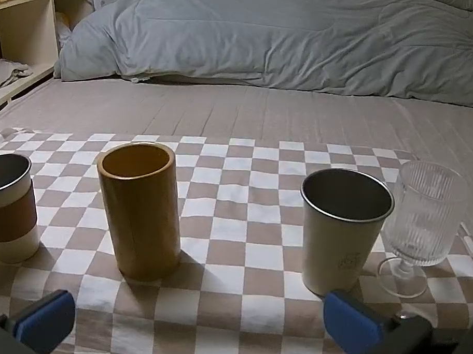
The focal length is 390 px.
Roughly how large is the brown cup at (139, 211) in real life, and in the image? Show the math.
Actual size ≈ 13.5 cm
Opposite edges: (134, 143), (146, 280)
Apparent size = √((146 − 134)² + (280 − 143)²) = 138 px
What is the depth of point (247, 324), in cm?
34.2
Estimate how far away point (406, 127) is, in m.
0.88
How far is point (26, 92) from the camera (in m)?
1.09
